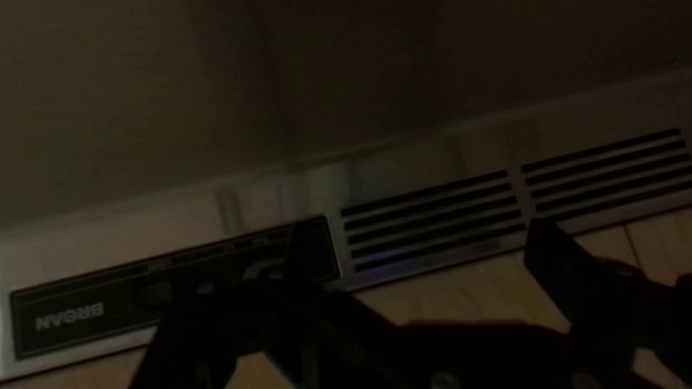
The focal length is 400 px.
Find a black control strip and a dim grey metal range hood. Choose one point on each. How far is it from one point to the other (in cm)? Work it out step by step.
Black control strip: at (85, 308), depth ≈ 17.6 cm
Dim grey metal range hood: at (428, 199), depth ≈ 18.6 cm
Difference across the image ≈ 16.2 cm
Depth difference = 18.6 − 17.6 = 1.0 cm
Total distance = √(difference across the image² + depth difference²) = √(16.2² + 1.0²) = 16.2 cm
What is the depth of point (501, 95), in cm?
17.9
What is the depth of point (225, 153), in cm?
17.0
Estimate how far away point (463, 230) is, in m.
0.184
